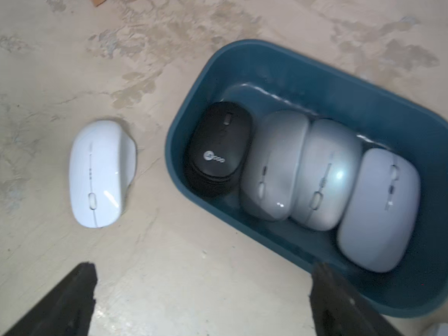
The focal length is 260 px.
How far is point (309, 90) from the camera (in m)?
0.277
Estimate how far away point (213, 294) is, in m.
0.254
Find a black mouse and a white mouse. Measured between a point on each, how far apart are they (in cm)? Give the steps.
Black mouse: at (220, 138), depth ≈ 27.1 cm
White mouse: at (103, 149), depth ≈ 27.7 cm
Offset across the image ≈ 12.5 cm
Depth offset = 27.7 - 27.1 = 0.6 cm
Straight-line distance = √(offset across the image² + depth offset²) = √(12.5² + 0.6²) = 12.5 cm
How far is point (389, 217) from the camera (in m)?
0.237
